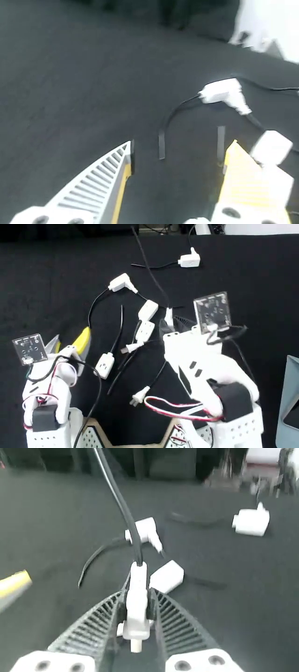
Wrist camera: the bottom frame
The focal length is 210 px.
Question: Does the point at [253, 600] lie beyond 23 in of the camera? Write 1 for yes and 0 for no.
Answer: 0

Question: Tell me if the plug near [137, 609] is beyond 3 in from the camera. Write 1 for yes and 0 for no.
Answer: 1

Question: depth check: the point at [22, 555] beyond the point at [141, 483]? Write 1 for yes and 0 for no.
Answer: 0

Question: Which is nearer in depth, the point at [164, 625] or the point at [90, 542]?
Answer: the point at [164, 625]

Question: How much distance lies between the point at [253, 600] and the point at [22, 555], point to point?
Answer: ~15.7 in

Question: Need depth of the point at [290, 514] from the camera.
Answer: ~15.2 in

Question: I want to know how far the point at [238, 543] is from the camera.
Answer: ~14.3 in

Question: Not the pixel distance, the real one: how far is the point at [164, 625] from the plug near [137, 609]?
Answer: ~0.9 in

